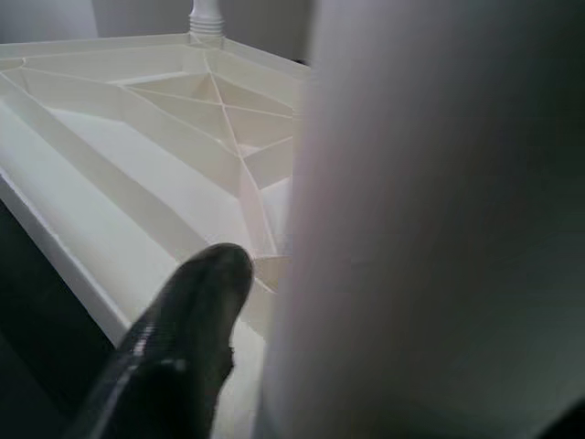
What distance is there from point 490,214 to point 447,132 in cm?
1.2

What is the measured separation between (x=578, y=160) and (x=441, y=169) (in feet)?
0.050

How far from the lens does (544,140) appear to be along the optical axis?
0.141 feet

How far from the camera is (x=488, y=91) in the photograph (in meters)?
0.043

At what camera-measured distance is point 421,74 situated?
0.157ft

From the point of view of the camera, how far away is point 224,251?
0.084 m

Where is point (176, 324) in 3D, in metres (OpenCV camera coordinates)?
(-0.020, 0.019, 0.063)

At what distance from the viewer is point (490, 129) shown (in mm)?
44

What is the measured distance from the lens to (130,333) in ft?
0.203

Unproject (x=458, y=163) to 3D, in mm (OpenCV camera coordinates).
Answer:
(21, -7, 47)

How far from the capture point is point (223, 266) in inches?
3.07

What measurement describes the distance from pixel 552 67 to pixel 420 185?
19 millimetres

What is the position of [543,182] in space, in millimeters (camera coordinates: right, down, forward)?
(31, -4, 45)

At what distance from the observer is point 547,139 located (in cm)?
4.3

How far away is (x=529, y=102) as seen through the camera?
42 millimetres
